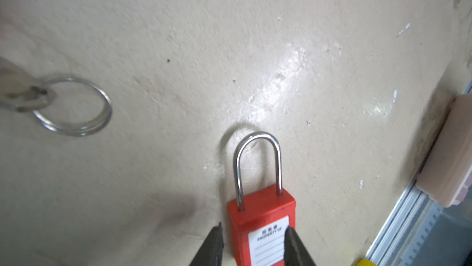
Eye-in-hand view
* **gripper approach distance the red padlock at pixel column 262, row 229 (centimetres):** 1.0
